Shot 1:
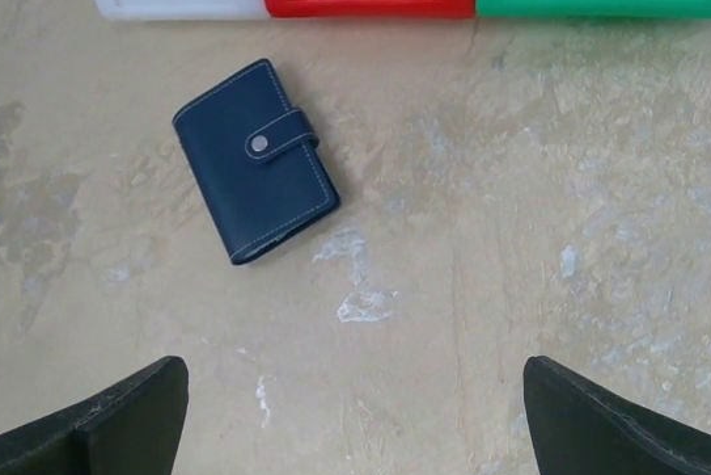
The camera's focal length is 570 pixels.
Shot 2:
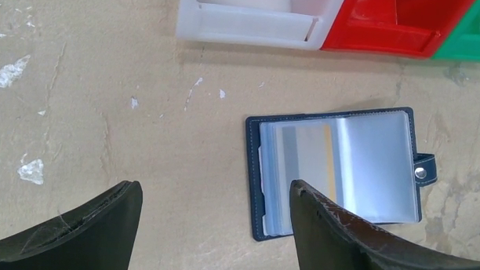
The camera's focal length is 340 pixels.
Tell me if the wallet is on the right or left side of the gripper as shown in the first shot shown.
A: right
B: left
B: left
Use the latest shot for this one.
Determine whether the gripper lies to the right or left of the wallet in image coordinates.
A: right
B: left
B: left
